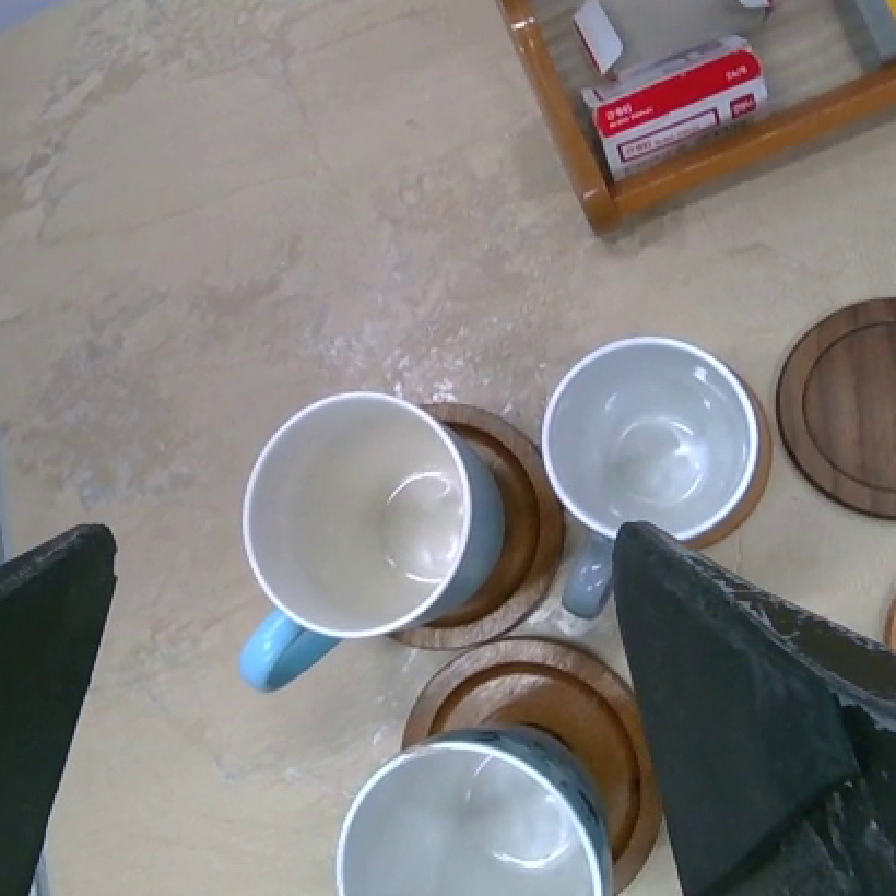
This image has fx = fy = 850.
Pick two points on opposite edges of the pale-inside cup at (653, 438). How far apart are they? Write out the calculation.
True size ≈ 6.8 cm
Edge pixels: (545, 438), (757, 438)
Size in the image = 757 − 545 = 212 px
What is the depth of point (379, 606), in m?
0.323
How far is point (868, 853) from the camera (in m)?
0.068
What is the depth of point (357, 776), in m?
0.381
